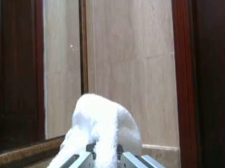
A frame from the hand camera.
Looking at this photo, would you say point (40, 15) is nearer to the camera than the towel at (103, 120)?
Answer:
no
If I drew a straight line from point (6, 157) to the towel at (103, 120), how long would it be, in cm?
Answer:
46.3
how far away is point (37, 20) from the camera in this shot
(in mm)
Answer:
1235
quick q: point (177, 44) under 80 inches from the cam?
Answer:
yes
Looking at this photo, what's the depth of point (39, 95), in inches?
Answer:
47.6
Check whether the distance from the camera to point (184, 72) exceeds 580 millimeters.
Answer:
yes
